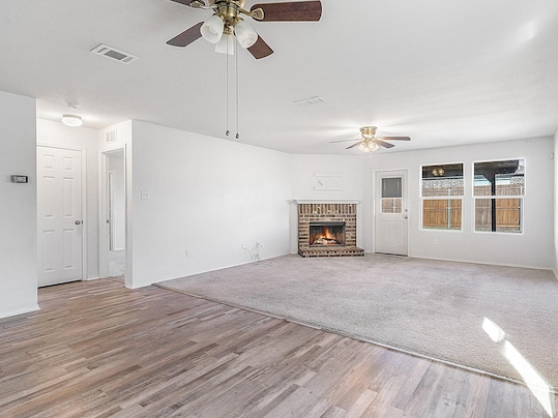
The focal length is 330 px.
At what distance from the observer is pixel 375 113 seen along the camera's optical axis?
4.43 meters

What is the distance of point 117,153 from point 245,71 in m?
3.48

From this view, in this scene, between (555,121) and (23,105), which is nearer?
(23,105)

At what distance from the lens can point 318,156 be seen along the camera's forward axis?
27.1 ft

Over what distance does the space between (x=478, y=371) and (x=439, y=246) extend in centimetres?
520

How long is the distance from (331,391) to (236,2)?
2.46 metres

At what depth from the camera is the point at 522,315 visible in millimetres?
3553

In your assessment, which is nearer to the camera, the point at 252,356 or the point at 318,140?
the point at 252,356

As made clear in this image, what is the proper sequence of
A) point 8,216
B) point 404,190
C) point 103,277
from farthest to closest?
1. point 404,190
2. point 103,277
3. point 8,216

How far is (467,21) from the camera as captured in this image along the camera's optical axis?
2159mm

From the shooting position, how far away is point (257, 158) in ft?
23.5

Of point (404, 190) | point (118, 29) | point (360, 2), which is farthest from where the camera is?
point (404, 190)

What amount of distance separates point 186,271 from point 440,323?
3.99 meters

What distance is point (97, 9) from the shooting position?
7.05 ft

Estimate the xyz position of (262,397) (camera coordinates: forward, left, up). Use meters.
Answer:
(2.14, 0.10, -1.23)

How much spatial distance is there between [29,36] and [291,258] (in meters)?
5.92

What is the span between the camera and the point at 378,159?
26.6ft

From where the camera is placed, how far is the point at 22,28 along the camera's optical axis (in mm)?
2390

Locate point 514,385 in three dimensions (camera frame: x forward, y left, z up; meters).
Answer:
(2.21, -1.63, -1.22)

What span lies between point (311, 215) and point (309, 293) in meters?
3.74

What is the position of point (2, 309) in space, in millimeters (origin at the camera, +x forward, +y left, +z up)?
(3770, 3065, -1122)

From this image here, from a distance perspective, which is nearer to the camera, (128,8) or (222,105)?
(128,8)

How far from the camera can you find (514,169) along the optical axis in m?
6.29
